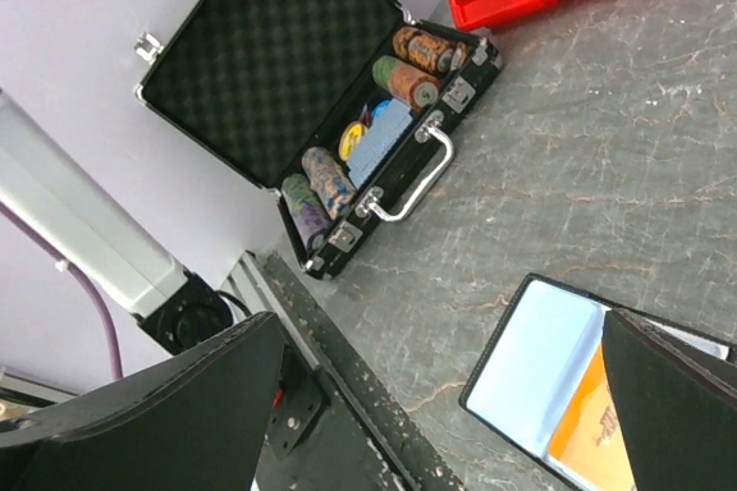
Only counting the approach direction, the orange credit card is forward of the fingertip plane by 2.6cm.
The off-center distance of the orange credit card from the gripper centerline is 7.5cm to the right.
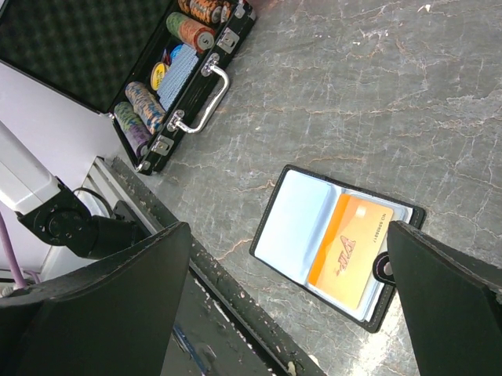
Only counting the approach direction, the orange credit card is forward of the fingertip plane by 6.4cm.
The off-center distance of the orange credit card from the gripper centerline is 5.2cm to the right.
